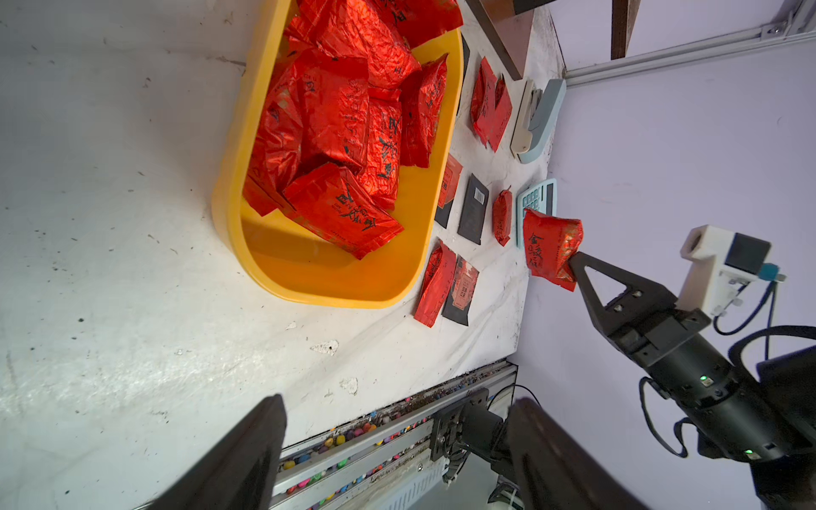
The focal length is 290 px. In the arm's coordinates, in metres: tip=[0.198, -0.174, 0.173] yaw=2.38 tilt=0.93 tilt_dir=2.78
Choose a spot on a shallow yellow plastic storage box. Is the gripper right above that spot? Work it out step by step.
Shallow yellow plastic storage box: at (298, 266)
Where the gripper would land: (220, 307)
Gap right in the image ≈ 0.054 m
Gap up in the image ≈ 0.019 m
Image right, in the arm's axes = (cos(yaw), sin(yaw)) = (cos(2.38), sin(2.38)) = (-0.724, 0.690)
Image up, in the arm's axes = (-sin(yaw), cos(yaw)) = (-0.690, -0.724)
Move = gap right × image right + gap up × image up = 0.054 × (-0.724, 0.690) + 0.019 × (-0.690, -0.724) = (-0.052, 0.024) m
Goal = tip + move = (0.198, -0.174) + (-0.052, 0.024) = (0.146, -0.150) m
Distance to move = √((-0.052)² + 0.024²) = 0.057 m
Lined up (within 0.02 m)? 0.057 ≥ 0.02, so no
